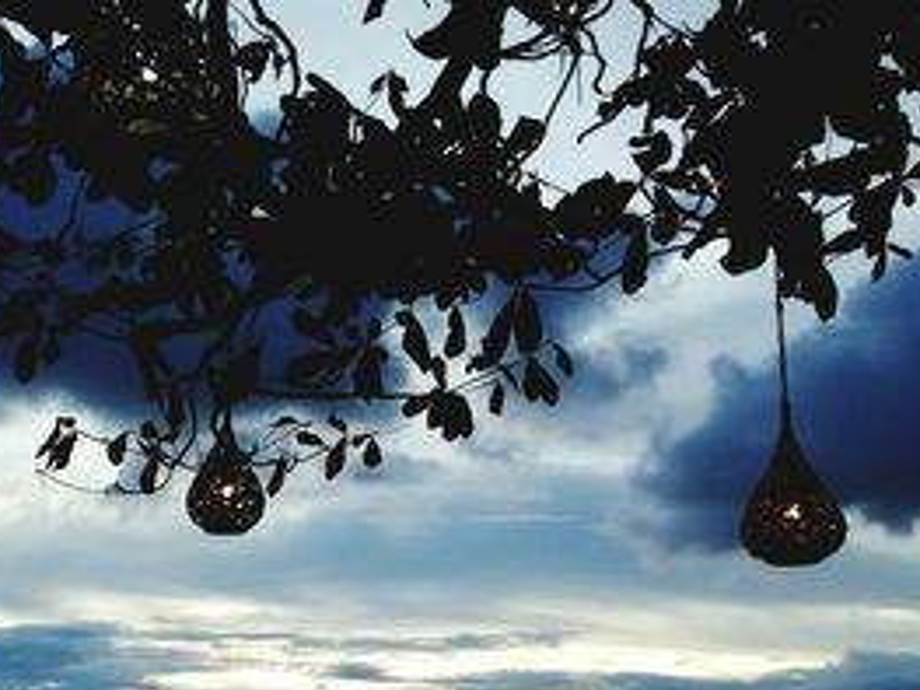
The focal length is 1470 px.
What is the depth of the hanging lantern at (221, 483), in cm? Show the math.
Edges: (225, 441), (225, 536)
Physical size ≈ 28.6 cm
Apparent size = 536 - 441 = 95 px
Depth = focal length · physical size / apparent size = 1470 · 28.6 / 95 = 442.5 cm
